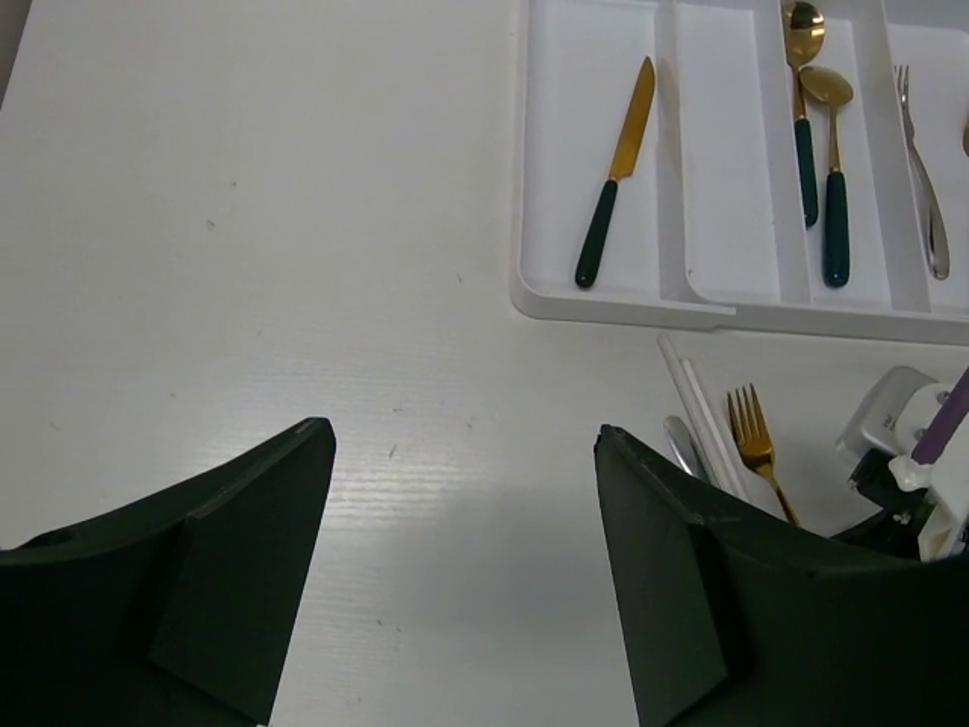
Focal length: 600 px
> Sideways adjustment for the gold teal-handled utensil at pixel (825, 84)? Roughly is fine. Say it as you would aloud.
Twenty-six centimetres right
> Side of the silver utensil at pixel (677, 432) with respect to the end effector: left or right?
Right
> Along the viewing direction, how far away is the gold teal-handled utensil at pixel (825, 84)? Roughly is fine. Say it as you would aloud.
Forty-four centimetres
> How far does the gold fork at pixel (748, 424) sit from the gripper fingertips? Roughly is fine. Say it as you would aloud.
Twenty-nine centimetres
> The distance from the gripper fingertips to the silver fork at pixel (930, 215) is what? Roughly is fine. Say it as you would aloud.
Forty-four centimetres
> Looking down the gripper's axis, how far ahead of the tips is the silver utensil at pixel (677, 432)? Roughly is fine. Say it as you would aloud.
Thirteen centimetres
